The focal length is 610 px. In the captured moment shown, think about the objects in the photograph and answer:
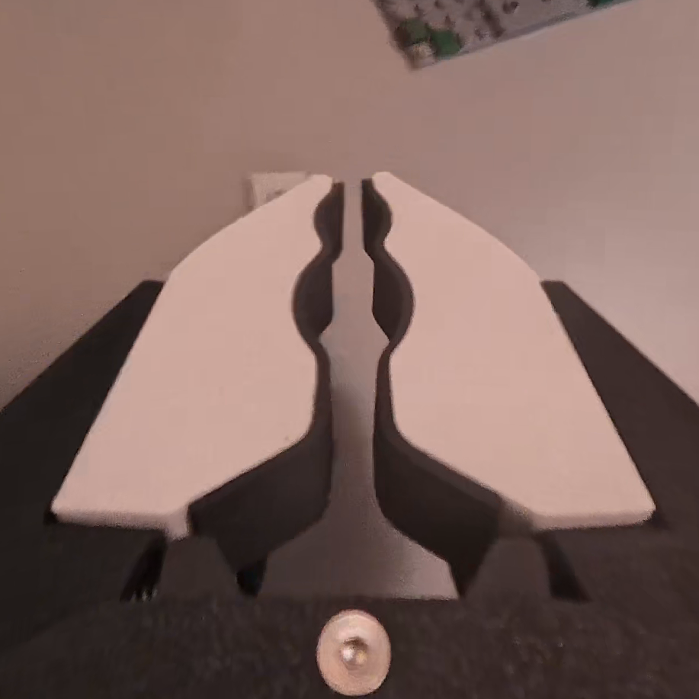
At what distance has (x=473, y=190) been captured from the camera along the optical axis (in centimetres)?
18.9

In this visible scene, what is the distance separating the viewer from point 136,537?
0.068 meters

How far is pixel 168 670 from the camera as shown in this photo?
0.055 metres

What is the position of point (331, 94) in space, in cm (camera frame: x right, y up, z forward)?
(-0.5, 8.5, 18.9)

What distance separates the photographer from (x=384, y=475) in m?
0.079

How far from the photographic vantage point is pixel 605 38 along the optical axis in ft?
0.661

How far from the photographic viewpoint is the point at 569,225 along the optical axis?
190mm

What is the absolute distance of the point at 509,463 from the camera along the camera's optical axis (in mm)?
73

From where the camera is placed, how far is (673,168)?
0.643ft

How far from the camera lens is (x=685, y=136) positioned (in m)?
0.198
